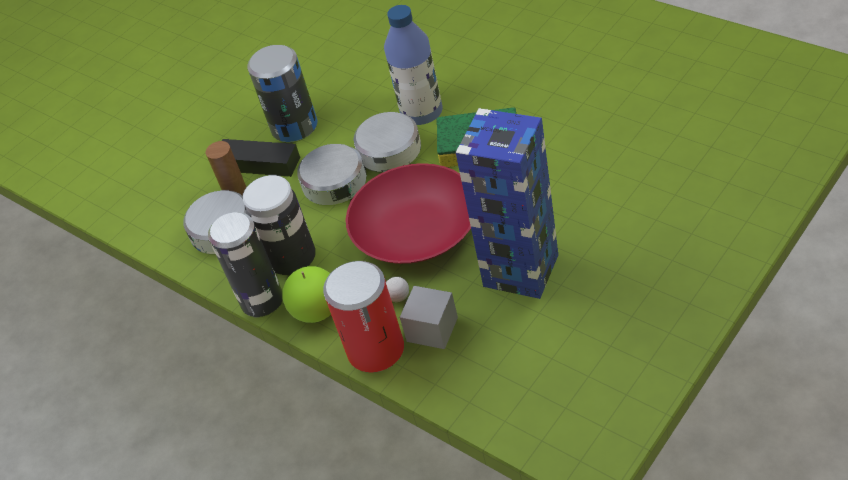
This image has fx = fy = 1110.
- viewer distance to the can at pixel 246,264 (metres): 1.25
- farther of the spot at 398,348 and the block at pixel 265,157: block at pixel 265,157
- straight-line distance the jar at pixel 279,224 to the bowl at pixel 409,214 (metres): 0.18
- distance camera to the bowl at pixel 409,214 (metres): 1.39
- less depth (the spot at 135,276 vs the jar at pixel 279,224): jar at pixel 279,224
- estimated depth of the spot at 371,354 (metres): 1.21
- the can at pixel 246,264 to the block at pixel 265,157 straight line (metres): 0.26
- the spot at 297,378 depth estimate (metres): 2.20
